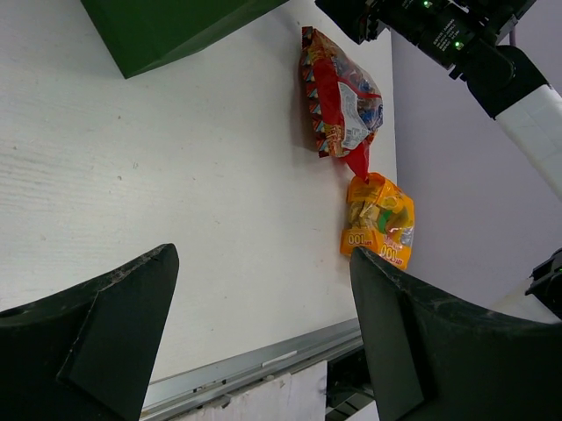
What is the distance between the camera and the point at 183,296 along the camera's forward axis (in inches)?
13.95

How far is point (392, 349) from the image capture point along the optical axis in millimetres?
95

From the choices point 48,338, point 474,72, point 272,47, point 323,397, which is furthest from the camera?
point 323,397

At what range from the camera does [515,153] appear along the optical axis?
723 mm

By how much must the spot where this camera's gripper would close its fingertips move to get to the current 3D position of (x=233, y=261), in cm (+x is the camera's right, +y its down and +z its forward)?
(-4.4, 4.0, 26.1)

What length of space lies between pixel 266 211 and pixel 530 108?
12.63 inches

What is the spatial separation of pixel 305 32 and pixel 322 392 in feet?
1.81

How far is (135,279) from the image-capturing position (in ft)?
0.35

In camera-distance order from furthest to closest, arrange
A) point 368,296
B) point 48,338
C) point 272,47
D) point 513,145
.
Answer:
point 513,145 → point 272,47 → point 368,296 → point 48,338

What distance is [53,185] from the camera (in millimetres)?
269

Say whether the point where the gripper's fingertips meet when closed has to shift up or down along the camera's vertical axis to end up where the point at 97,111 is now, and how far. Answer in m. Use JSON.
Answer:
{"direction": "up", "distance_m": 0.106}

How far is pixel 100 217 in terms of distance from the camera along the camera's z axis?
0.30m

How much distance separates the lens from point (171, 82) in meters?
0.36

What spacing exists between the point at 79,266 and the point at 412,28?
0.42 meters

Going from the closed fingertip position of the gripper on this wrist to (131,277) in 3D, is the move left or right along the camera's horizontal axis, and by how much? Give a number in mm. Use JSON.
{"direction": "left", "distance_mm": 39}

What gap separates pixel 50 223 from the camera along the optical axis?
0.875 ft

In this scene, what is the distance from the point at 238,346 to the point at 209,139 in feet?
0.81

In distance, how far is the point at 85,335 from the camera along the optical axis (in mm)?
81

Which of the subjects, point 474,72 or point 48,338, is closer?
point 48,338

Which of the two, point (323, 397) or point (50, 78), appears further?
point (323, 397)

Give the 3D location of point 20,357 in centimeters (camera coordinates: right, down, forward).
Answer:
(-4.5, 2.6, 6.1)

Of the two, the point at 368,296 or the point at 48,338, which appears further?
the point at 368,296

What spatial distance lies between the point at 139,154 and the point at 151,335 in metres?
0.24

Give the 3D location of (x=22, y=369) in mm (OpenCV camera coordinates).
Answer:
(-45, 28, 61)

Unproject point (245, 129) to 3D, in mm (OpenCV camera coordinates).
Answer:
(-37, -107, 438)

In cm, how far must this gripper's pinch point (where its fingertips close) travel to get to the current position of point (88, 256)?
20.4

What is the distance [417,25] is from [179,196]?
0.33 m
